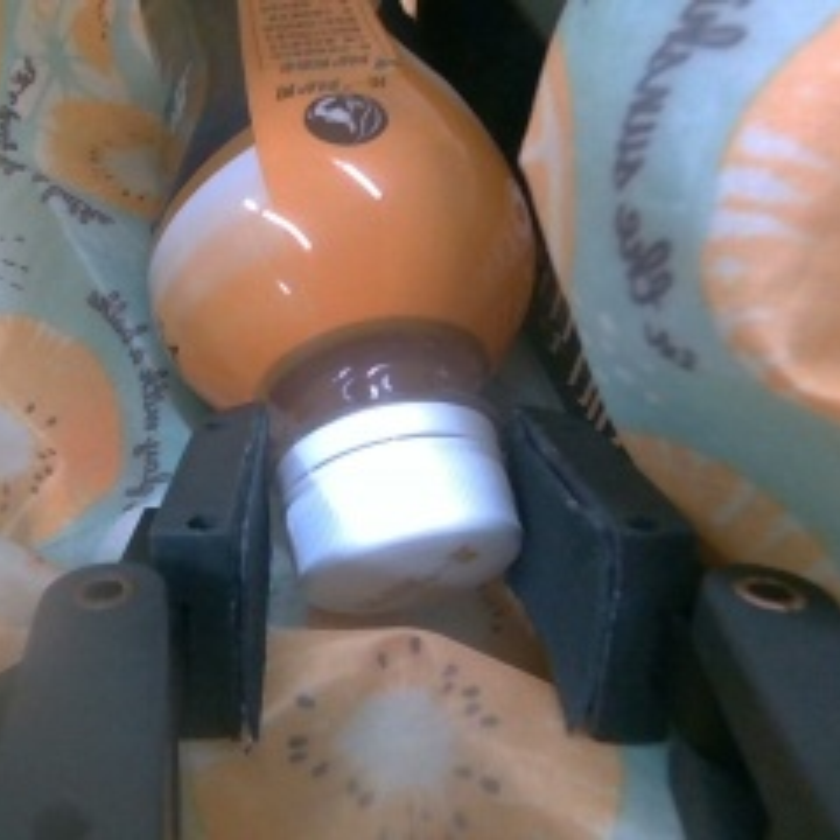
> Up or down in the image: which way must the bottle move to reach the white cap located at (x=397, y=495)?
down
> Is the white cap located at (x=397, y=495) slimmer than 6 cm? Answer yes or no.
Yes
